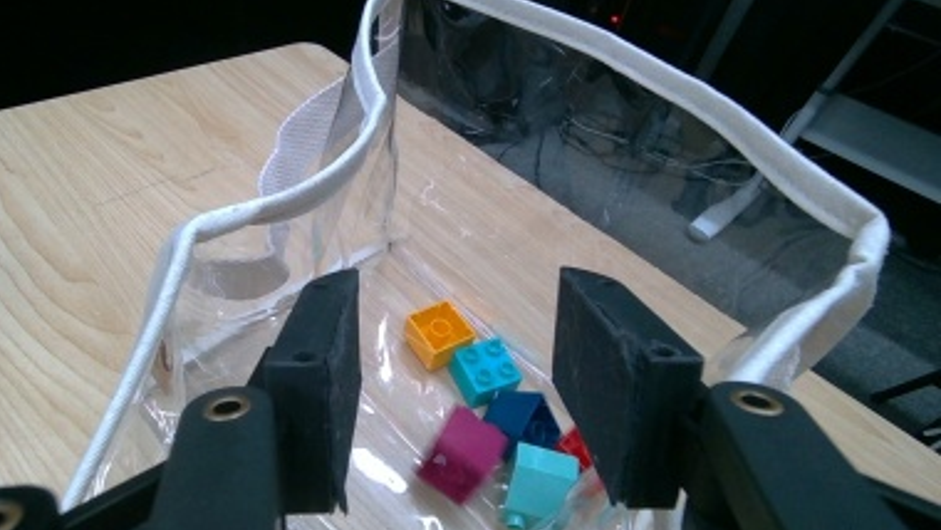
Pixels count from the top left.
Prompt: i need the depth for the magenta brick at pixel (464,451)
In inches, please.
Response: 10.6 in.

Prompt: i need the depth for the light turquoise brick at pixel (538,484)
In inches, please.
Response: 10.4 in.

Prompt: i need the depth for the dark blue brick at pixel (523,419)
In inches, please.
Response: 11.3 in.

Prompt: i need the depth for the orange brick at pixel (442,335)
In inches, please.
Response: 12.8 in.

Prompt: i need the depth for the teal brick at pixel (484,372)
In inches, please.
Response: 12.4 in.

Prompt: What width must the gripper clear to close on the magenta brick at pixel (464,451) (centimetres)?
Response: 3.1 cm.

